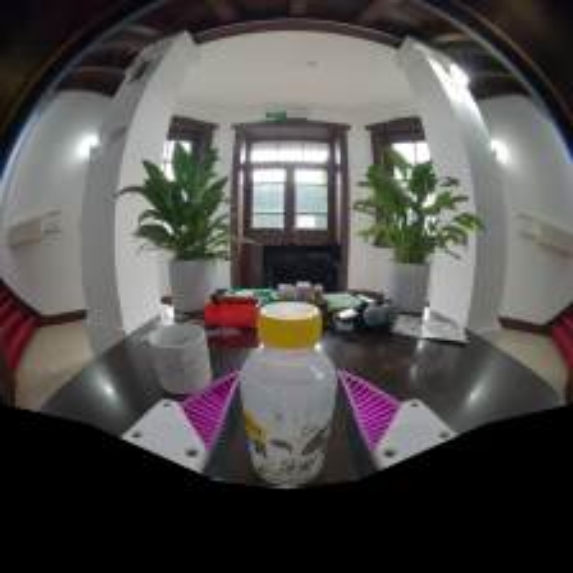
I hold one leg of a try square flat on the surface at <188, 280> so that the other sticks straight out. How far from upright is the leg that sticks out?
around 85°
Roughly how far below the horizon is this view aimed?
around 12°
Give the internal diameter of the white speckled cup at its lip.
around 87 millimeters
